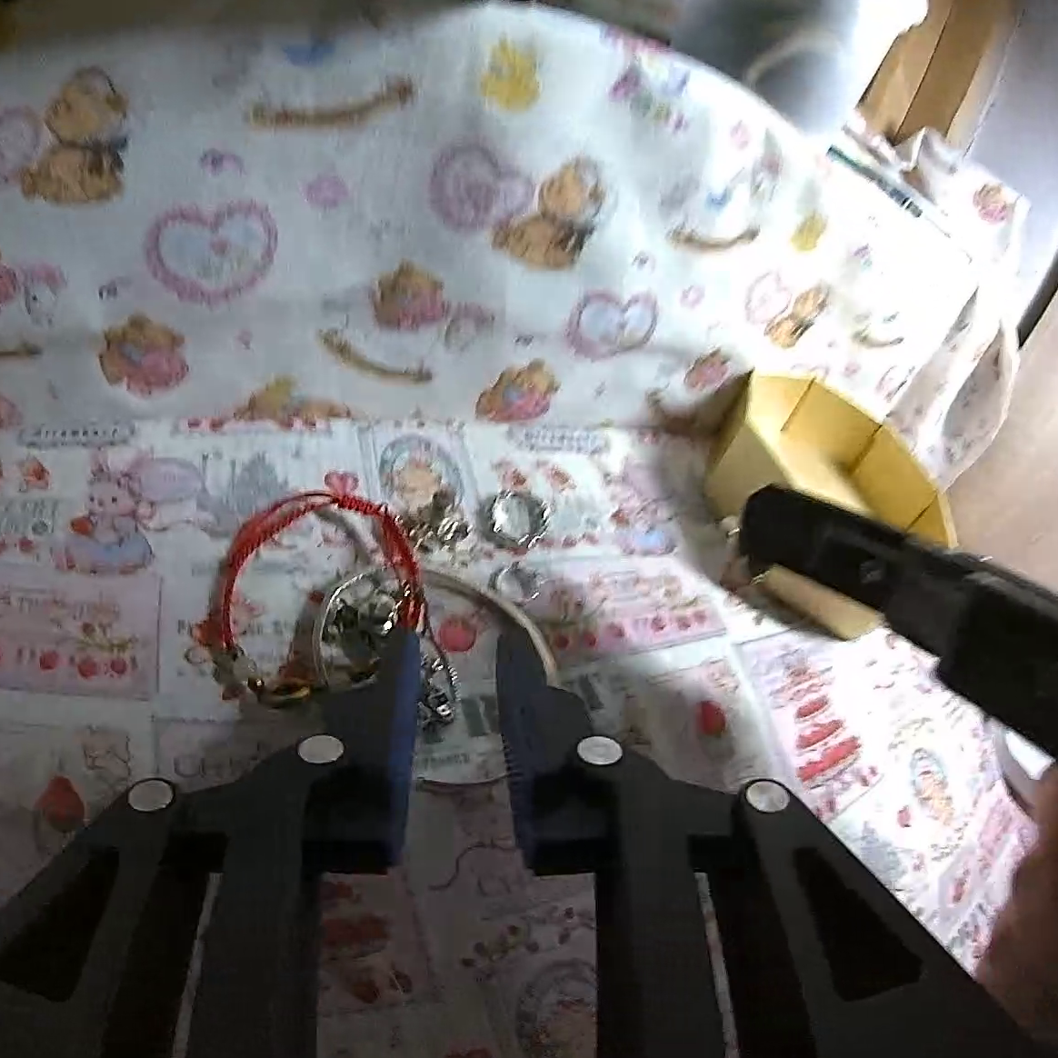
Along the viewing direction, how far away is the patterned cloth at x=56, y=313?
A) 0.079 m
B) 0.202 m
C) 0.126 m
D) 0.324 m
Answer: C
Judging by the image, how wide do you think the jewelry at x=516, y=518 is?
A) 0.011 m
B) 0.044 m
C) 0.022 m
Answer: C
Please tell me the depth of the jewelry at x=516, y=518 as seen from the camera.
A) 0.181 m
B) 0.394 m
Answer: A
